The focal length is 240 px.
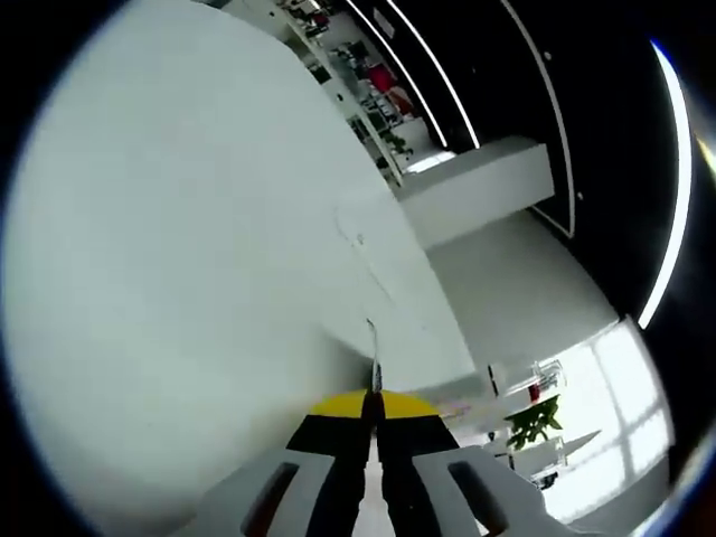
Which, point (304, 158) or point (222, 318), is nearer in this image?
point (222, 318)

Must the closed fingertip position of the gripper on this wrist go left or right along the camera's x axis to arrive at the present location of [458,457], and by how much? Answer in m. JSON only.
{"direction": "right", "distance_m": 0.029}

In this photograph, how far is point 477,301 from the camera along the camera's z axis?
2.778m

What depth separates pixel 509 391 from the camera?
0.197m

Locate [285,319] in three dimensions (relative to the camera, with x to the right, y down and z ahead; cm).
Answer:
(-4.0, 1.7, 10.7)

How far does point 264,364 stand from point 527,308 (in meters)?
2.928

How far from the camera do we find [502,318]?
2426 mm

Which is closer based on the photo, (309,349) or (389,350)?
(309,349)

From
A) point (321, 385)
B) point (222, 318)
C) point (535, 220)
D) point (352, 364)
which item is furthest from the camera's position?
point (535, 220)

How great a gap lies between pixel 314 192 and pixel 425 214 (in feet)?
8.634

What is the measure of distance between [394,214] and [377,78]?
4507 millimetres

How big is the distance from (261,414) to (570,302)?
3035 mm

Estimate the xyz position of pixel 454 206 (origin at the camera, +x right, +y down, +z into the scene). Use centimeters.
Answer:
(99.5, -88.5, 254.0)

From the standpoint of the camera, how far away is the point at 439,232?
276.3 cm

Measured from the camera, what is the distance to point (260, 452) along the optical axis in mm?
61

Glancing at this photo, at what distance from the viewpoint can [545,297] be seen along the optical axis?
224.3 cm

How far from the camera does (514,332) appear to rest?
7.325 ft

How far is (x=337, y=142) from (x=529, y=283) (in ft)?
9.806

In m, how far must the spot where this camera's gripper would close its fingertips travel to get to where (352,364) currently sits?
0.020

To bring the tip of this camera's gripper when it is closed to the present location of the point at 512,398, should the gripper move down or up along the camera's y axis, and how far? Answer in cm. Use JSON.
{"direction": "down", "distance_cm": 7.0}

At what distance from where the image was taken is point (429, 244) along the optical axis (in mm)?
2889

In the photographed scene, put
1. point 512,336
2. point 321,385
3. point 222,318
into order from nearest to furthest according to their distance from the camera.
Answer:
point 222,318, point 321,385, point 512,336

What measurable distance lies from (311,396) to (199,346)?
57 mm

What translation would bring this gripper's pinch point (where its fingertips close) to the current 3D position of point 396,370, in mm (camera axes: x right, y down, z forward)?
(26, 27, 73)

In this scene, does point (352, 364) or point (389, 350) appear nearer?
point (352, 364)

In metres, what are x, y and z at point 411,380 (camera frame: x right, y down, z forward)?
(0.042, 0.098, 0.220)

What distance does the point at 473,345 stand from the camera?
95.72 inches
